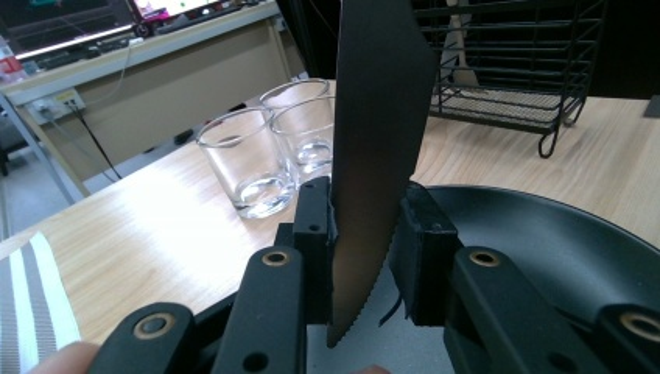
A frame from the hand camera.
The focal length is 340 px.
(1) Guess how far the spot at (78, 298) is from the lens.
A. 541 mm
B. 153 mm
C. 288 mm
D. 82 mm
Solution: C. 288 mm
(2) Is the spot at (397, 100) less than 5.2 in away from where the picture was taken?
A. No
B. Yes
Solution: B. Yes
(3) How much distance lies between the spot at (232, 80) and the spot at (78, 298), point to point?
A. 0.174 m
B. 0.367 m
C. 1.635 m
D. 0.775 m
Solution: C. 1.635 m
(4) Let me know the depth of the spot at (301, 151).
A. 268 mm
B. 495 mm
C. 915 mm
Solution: A. 268 mm
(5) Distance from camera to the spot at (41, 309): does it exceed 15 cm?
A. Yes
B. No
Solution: A. Yes
